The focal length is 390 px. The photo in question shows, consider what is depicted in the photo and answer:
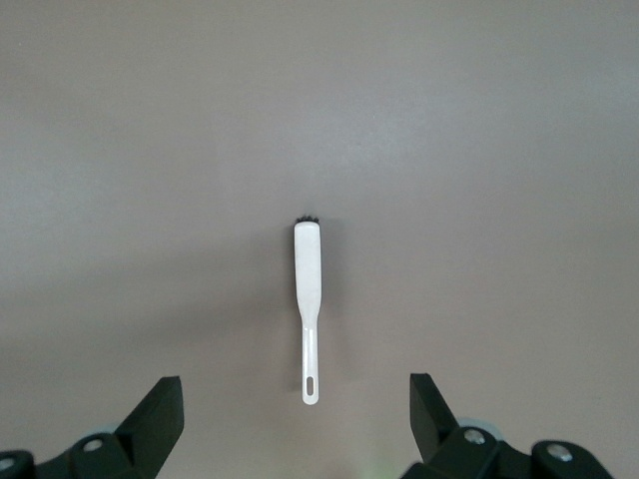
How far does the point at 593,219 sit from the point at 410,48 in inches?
16.16

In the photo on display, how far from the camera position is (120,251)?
61.9 cm

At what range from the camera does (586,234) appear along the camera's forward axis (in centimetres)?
64.0

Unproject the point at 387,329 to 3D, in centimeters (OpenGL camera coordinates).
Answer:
(11.2, -15.1, -65.7)

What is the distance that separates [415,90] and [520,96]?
0.545ft

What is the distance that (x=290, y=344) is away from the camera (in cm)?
65.7

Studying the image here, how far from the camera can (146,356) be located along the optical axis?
65.1cm

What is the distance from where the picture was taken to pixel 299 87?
0.585m

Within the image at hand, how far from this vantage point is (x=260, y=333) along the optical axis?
2.138 ft

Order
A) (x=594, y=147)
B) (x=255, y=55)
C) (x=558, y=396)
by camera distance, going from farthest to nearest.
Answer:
1. (x=558, y=396)
2. (x=594, y=147)
3. (x=255, y=55)

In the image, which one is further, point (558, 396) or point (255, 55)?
point (558, 396)

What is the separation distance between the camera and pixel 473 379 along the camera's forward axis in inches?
26.71

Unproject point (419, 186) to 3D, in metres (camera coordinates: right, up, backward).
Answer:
(0.156, 0.088, -0.617)

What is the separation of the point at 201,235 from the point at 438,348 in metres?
0.444

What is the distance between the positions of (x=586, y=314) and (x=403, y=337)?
0.322m

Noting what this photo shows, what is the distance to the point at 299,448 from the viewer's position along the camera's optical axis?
69.1cm

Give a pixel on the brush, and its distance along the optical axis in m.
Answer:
(309, 300), 0.604 m

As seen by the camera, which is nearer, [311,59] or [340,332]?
[311,59]
